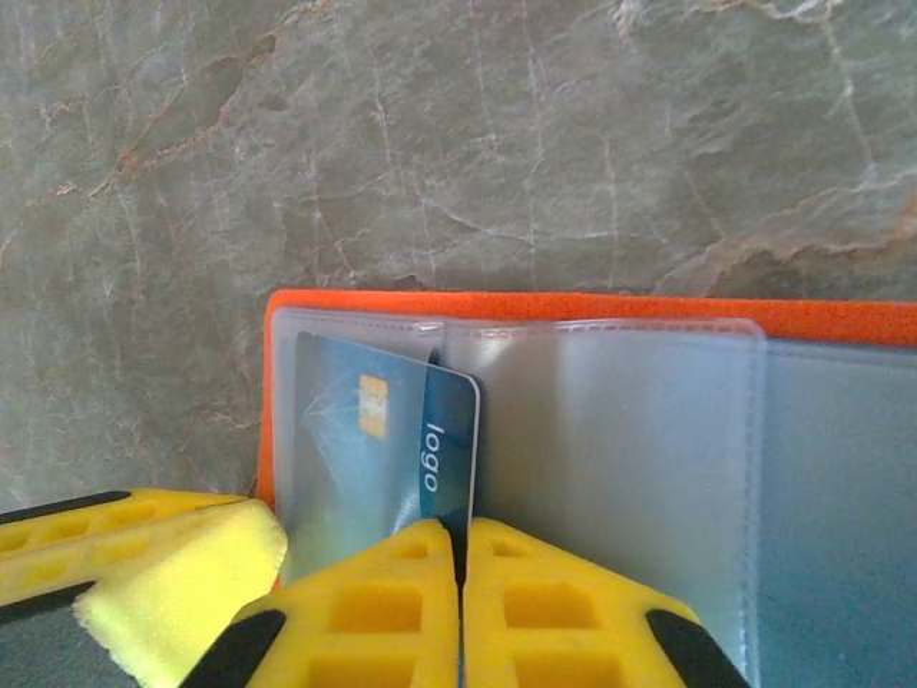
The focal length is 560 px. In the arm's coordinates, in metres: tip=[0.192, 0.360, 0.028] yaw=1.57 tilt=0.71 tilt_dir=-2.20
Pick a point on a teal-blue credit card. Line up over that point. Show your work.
Teal-blue credit card: pixel (387, 422)
Spot straight below the gripper: (505, 525)
Error right in the picture ≈ -0.018 m
Error up in the picture ≈ 0.019 m
Picture right, in the arm's axes = (cos(yaw), sin(yaw)) = (cos(1.57), sin(1.57)) = (0.001, 1.000)
Picture up, in the arm's axes = (-sin(yaw), cos(yaw)) = (-1.000, 0.001)
Move = error right × picture right + error up × picture up = -0.018 × (0.001, 1.000) + 0.019 × (-1.000, 0.001) = (-0.019, -0.018) m
Target = tip + move = (0.192, 0.360) + (-0.019, -0.018) = (0.173, 0.342) m
Distance to move = √((-0.019)² + (-0.018)²) = 0.026 m
Lined up to begin with (within 0.02 m)? 0.026 ≥ 0.02, so no
